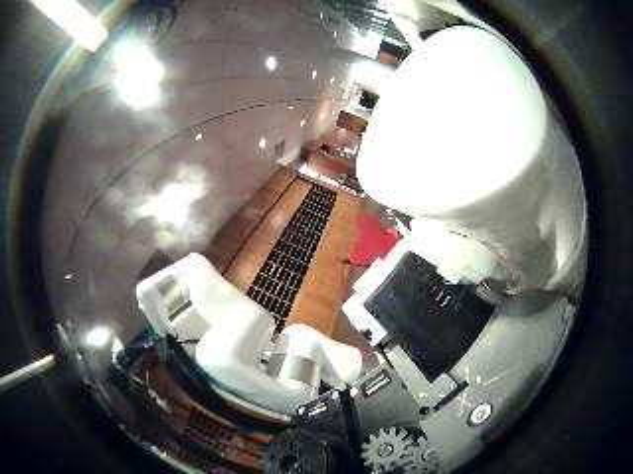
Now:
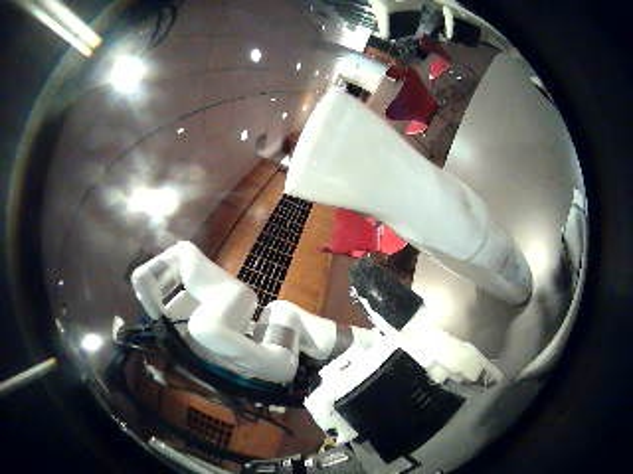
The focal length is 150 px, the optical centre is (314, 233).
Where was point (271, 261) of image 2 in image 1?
[288, 269]
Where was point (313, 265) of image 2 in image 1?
[330, 274]
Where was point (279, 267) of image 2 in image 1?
[295, 275]
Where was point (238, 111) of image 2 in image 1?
[256, 119]
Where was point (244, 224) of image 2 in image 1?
[261, 231]
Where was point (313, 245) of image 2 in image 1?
[330, 254]
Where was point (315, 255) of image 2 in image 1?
[332, 264]
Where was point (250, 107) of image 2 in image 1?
[266, 115]
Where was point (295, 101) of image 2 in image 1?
[313, 109]
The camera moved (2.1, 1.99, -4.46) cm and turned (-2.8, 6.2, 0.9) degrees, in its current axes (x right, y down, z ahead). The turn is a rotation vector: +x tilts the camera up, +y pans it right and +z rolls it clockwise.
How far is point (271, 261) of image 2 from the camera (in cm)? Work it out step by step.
In image 1: (288, 269)
Lens distortion: small
Without the rotation = (288, 269) rotated by (2.8, -6.2, -0.9) degrees = (272, 263)
Parallax in y = 263 − 261 = 2 px, too small to triangulate
Estimated depth ≈ 315.3 cm
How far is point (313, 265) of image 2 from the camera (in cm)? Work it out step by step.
In image 1: (330, 274)
Lens distortion: small
Without the rotation = (330, 274) rotated by (2.8, -6.2, -0.9) degrees = (314, 266)
Parallax in x = 314 − 313 = 1 px, too small to triangulate
Estimated depth ≈ 331.3 cm
